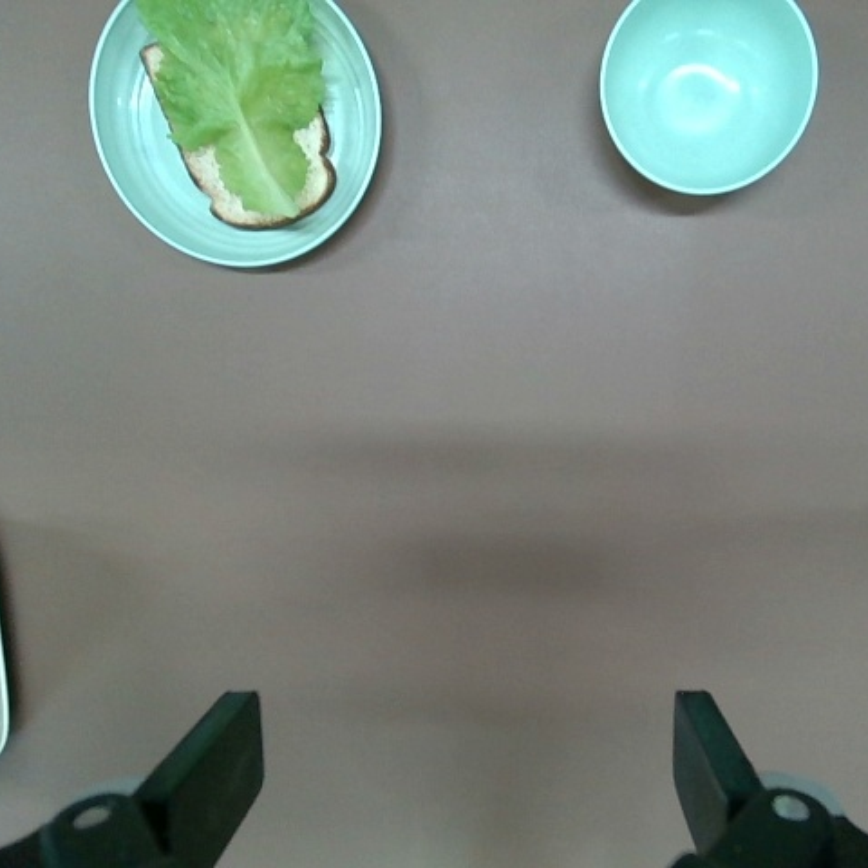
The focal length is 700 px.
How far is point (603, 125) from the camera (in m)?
0.495
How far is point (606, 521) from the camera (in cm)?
55.2
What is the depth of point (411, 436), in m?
0.543
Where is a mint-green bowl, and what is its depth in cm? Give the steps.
Location: (707, 80)
Edge pixels: (601, 97), (814, 97)
Apparent span = 814 - 601 = 213 px
Actual span ≈ 13.4 cm
Depth = focal length × actual span / apparent span = 700 × 13.4 / 213 = 44.0 cm
